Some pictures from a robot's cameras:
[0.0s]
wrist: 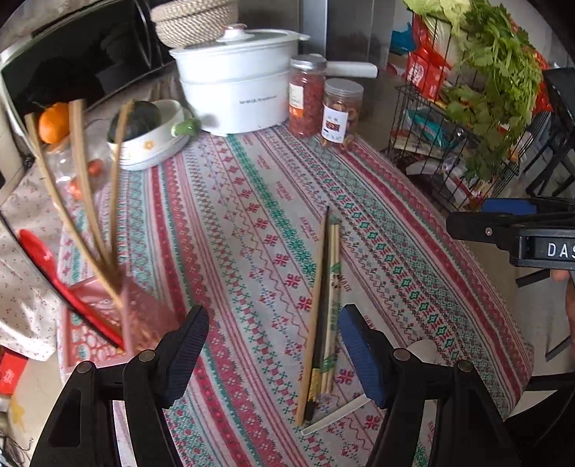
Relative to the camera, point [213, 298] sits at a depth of 0.24 m.
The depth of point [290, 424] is 0.16 m.
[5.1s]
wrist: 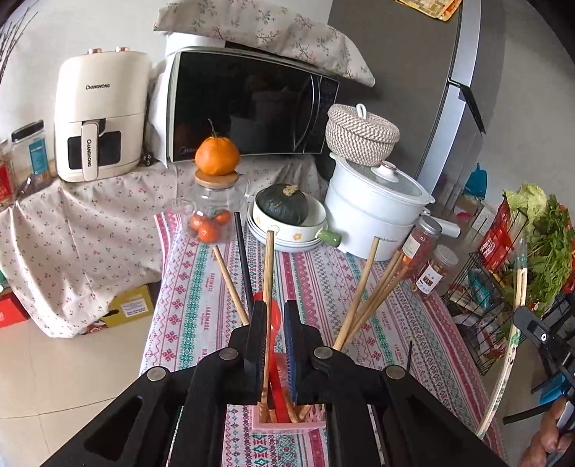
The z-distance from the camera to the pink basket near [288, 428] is 0.14 m.
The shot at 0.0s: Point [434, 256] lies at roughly 0.26 m from the camera.
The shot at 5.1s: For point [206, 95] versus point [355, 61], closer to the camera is point [206, 95].
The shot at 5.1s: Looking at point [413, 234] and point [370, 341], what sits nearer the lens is point [370, 341].
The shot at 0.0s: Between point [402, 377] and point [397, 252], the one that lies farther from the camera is point [397, 252].
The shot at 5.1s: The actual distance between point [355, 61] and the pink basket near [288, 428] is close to 0.78 m.
